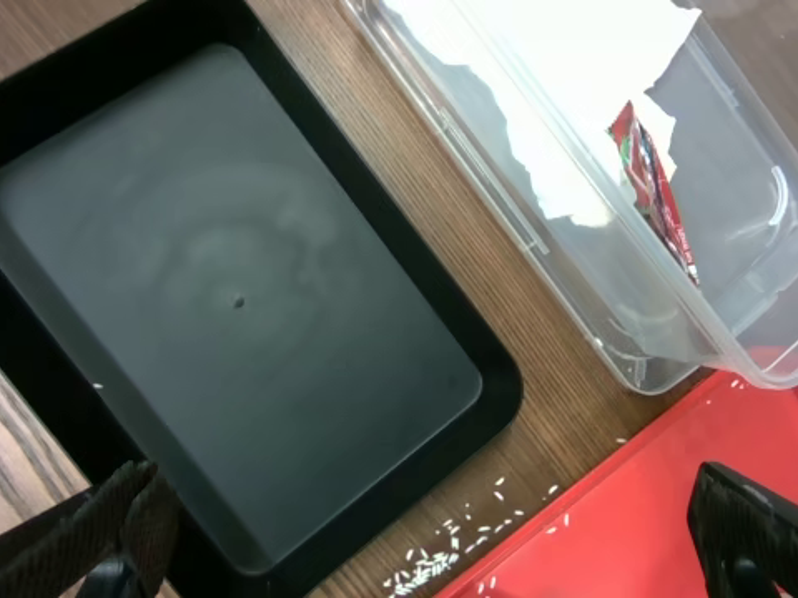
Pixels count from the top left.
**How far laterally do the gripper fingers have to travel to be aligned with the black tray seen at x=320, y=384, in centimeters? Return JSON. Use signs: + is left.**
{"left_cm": 6.2}

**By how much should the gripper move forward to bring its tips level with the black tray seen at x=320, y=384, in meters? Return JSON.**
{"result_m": 0.173}

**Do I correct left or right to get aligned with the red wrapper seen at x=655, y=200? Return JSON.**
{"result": "right"}

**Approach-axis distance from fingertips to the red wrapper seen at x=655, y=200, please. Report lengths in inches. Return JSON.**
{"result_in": 7.7}

